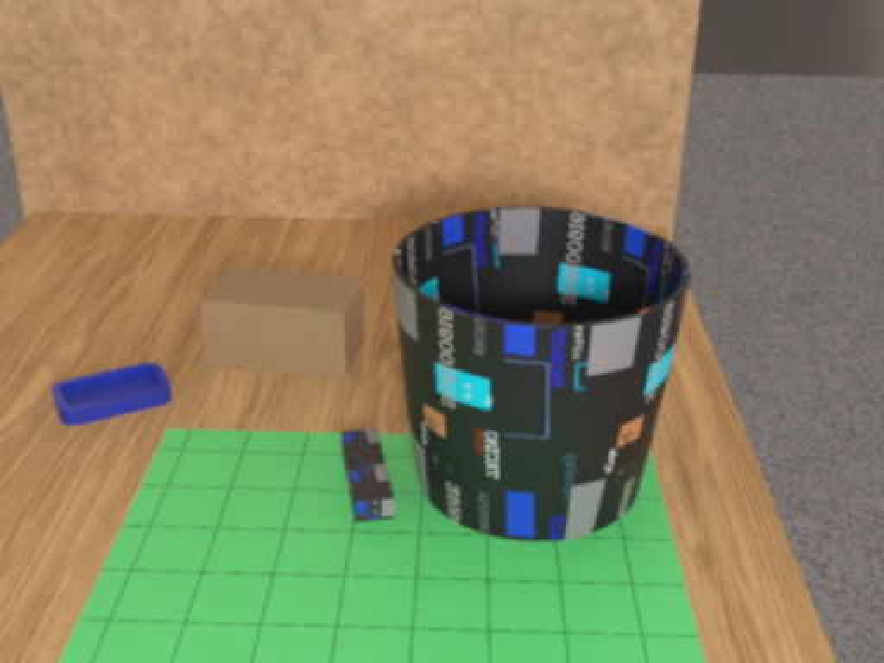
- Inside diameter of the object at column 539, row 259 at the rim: 20.0 cm
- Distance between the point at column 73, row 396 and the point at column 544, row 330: 46.4 cm
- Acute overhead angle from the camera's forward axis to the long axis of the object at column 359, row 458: 11 degrees
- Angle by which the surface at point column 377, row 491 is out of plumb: 89 degrees
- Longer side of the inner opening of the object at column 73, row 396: 8.0 cm
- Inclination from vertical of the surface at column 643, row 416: 6 degrees
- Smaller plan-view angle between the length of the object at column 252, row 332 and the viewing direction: 81 degrees
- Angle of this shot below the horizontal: 28 degrees
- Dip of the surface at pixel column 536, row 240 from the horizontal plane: 86 degrees
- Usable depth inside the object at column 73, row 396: 0.8 cm
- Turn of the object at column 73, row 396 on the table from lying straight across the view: 28 degrees
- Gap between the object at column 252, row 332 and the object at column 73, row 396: 4.3 cm
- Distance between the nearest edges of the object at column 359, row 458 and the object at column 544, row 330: 2.2 cm
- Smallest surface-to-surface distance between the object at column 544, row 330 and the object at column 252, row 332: 11.5 cm
